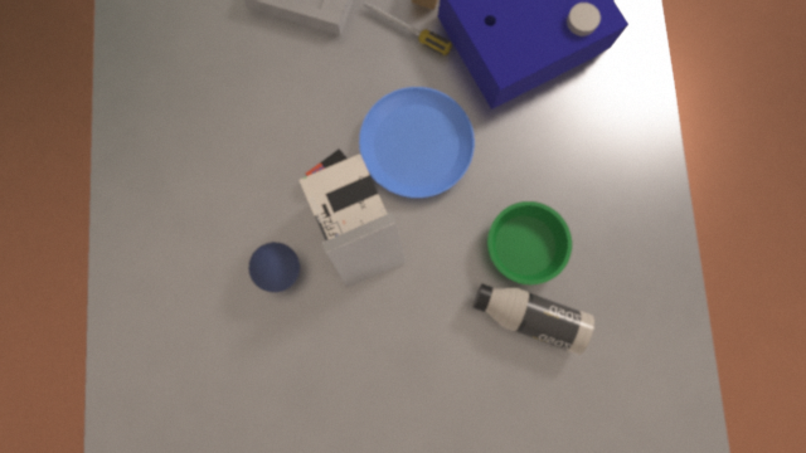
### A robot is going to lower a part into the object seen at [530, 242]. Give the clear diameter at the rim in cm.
9

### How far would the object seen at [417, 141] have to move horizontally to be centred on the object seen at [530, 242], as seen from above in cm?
18

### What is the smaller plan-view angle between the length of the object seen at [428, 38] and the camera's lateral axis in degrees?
30

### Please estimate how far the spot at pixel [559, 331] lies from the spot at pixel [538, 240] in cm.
11

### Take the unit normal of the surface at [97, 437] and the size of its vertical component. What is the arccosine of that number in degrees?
0

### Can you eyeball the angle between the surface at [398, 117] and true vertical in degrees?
90

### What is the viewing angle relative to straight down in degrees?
10

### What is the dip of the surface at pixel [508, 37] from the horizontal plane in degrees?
0

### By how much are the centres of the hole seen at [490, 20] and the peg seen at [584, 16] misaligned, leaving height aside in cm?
11

